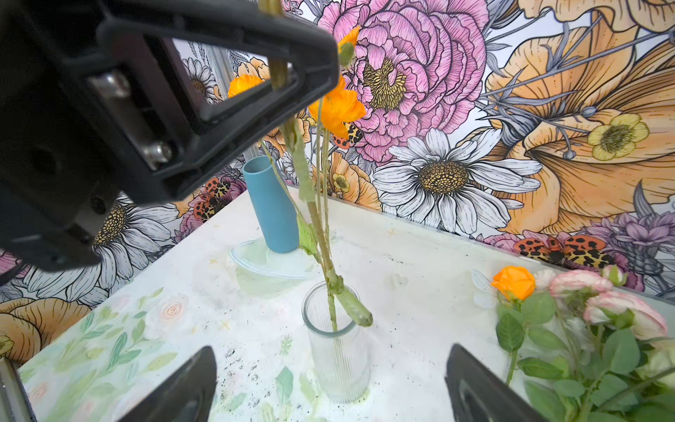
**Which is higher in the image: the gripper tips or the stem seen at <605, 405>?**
the gripper tips

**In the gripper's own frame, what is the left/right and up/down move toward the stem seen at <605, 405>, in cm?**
34.4 cm right; 23.7 cm down

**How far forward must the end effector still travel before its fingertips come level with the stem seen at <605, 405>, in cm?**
10.8 cm

